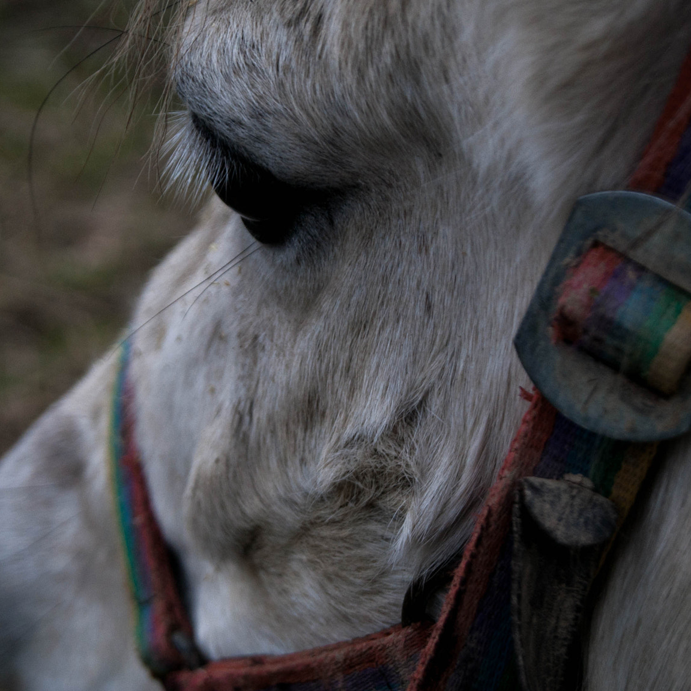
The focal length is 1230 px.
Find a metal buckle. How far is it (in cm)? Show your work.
Location: (672, 263)
Endpoints: (600, 433), (669, 204)
Apparent span = sqrt((669 - 600)^2 + (433 - 204)^2) = 239 px
Actual span ≈ 5.5 cm
Distance from the camera = focal length * actual span / apparent span = 1230 * 5.5 / 239 = 28.3 cm
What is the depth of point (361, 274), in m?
0.343
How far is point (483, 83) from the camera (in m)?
0.294
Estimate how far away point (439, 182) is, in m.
0.317
